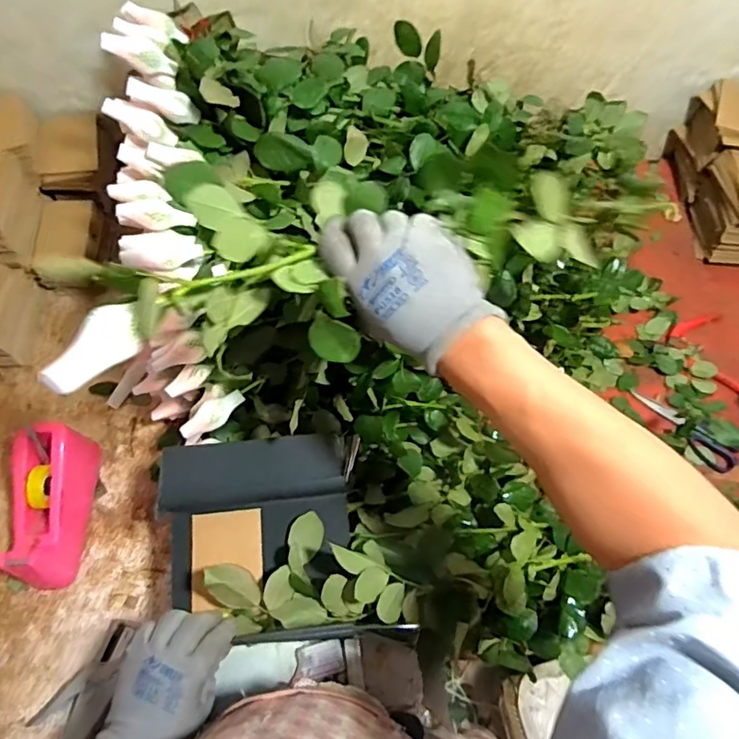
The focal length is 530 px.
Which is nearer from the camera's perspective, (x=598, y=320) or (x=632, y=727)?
(x=632, y=727)

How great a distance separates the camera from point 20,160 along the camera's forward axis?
0.803 metres

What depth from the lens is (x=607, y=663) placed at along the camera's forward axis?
0.284 m

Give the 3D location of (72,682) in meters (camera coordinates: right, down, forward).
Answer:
(-0.361, 0.381, 0.633)

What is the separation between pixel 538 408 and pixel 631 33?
886mm

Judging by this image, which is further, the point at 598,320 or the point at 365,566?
the point at 598,320

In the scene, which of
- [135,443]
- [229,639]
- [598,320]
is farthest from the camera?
[598,320]

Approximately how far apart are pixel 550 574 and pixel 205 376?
46.6 centimetres

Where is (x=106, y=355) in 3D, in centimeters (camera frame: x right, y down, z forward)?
(-16.5, -0.9, 32.8)

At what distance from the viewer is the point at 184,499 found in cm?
59.6

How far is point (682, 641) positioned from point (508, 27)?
3.111ft

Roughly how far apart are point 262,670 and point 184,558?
0.185 m

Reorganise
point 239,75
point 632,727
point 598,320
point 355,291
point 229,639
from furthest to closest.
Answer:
point 598,320 > point 239,75 > point 229,639 > point 355,291 > point 632,727

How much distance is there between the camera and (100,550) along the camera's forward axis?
710 mm

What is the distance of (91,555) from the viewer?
0.704 meters

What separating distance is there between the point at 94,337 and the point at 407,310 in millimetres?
207

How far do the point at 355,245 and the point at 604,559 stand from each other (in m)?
0.274

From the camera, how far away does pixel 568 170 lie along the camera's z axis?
2.625 feet

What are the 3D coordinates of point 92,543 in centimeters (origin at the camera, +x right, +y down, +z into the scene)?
(-37.7, 23.7, 71.0)

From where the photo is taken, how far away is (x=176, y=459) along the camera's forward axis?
59.4cm

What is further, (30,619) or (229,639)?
(30,619)

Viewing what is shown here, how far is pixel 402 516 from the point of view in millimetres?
653

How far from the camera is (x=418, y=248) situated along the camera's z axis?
1.211 ft
